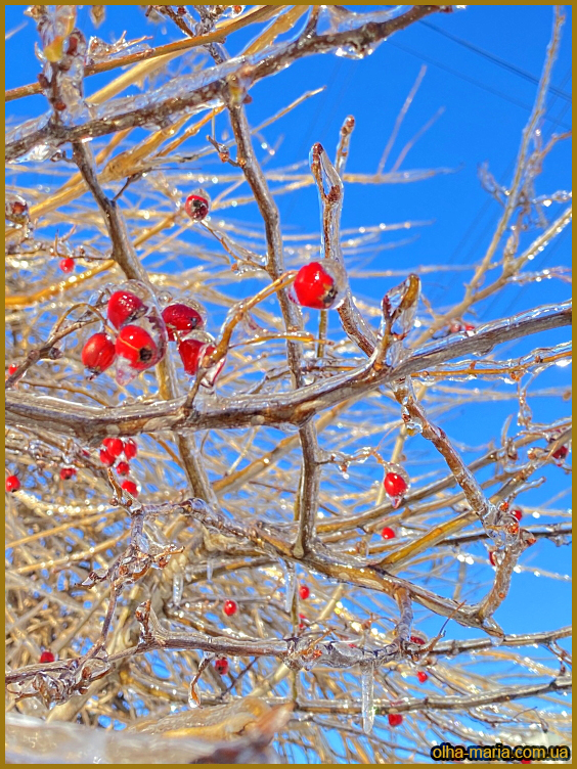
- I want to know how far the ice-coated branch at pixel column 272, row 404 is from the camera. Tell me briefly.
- 237 mm from the camera.
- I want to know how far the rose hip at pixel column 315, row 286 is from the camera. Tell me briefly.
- 221 mm from the camera.
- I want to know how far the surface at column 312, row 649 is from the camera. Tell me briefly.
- 280 mm from the camera.
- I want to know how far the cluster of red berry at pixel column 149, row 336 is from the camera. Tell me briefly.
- 238 mm from the camera.
